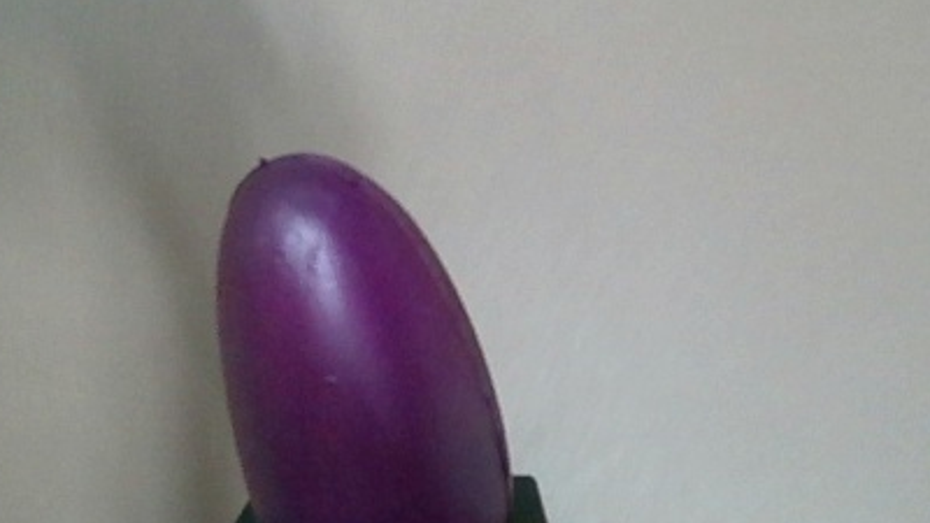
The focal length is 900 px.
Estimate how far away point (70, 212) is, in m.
0.264
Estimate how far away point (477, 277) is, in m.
0.283
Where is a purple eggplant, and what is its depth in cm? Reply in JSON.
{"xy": [368, 431], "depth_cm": 11.2}
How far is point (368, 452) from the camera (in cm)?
11.2
